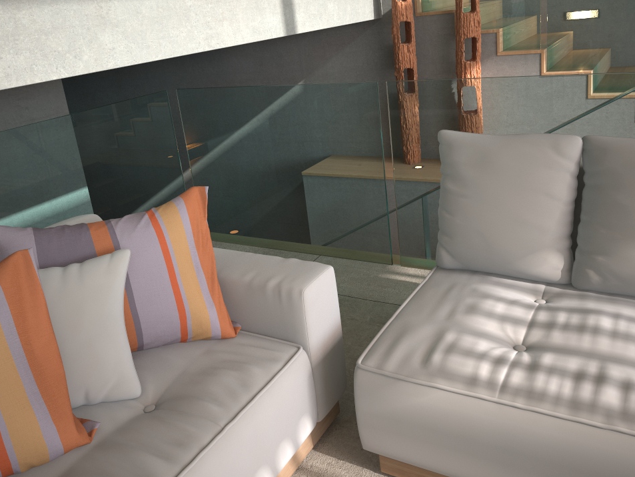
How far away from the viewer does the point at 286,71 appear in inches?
213

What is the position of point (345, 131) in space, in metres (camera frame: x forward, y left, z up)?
(3.00, -0.14, 0.55)

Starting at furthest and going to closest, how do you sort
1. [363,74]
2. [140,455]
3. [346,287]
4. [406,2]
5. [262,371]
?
[363,74]
[406,2]
[346,287]
[262,371]
[140,455]

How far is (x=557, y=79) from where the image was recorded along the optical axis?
2.39 metres

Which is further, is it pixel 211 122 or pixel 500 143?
pixel 211 122

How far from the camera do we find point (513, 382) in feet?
5.01

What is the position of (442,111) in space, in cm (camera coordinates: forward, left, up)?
(270, -58, 59)

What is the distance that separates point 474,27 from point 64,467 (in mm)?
3905

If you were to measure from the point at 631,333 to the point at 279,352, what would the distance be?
992 millimetres

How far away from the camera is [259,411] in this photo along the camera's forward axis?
5.31 feet

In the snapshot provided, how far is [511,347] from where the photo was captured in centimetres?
172

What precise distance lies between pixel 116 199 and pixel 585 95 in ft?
7.92

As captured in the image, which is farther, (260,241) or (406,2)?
(406,2)

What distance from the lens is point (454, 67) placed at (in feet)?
15.1

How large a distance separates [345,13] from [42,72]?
255 centimetres

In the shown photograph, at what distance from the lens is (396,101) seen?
2.79 meters

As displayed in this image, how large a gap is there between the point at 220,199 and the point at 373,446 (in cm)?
218

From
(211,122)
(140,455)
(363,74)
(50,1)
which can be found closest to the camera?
(140,455)

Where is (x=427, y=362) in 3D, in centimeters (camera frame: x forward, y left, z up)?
(165, -30, -34)

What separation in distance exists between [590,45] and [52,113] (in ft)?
12.7

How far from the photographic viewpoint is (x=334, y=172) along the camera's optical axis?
3129 mm

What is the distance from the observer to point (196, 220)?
187cm

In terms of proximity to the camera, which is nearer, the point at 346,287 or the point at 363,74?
the point at 346,287
